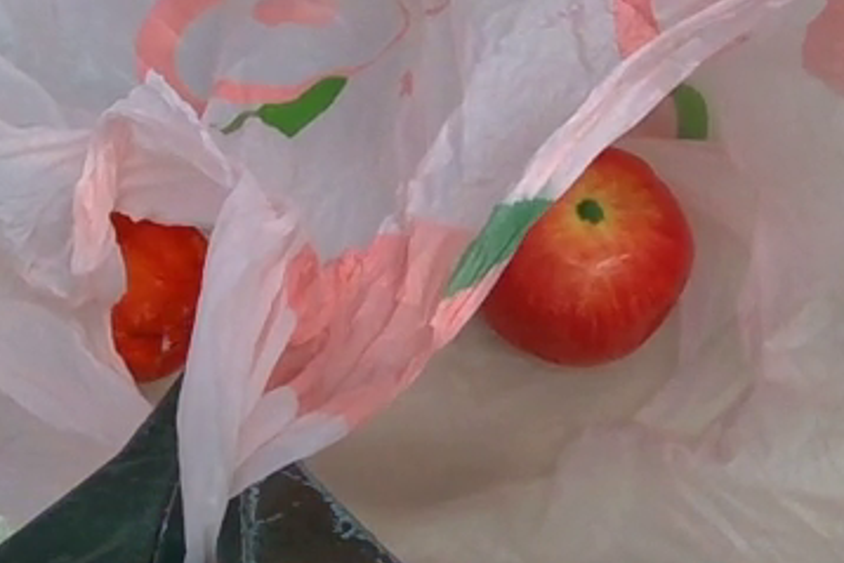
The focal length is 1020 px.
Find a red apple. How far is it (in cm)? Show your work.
Position in the image: (585, 293)
Edge pixels: (530, 352), (671, 191)
Size in pixels = √((671 − 530)² + (352 − 191)²) = 214 px
Real size ≈ 7.1 cm
Depth = focal length × real size / size in pixels = 1020 × 7.1 / 214 = 33.8 cm
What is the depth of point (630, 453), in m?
0.355
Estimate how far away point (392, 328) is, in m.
0.139
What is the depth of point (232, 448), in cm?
10.9
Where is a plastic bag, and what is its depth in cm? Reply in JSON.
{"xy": [317, 50], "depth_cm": 27.6}
